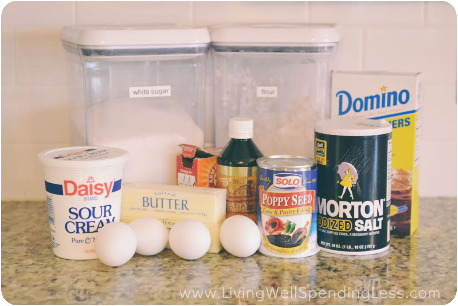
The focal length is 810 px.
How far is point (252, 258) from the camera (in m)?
0.863
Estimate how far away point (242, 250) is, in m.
0.848
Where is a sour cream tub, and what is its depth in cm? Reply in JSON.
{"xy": [81, 196], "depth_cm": 83.0}
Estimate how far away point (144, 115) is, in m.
0.918
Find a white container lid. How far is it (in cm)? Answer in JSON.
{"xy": [133, 35], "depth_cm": 87.5}
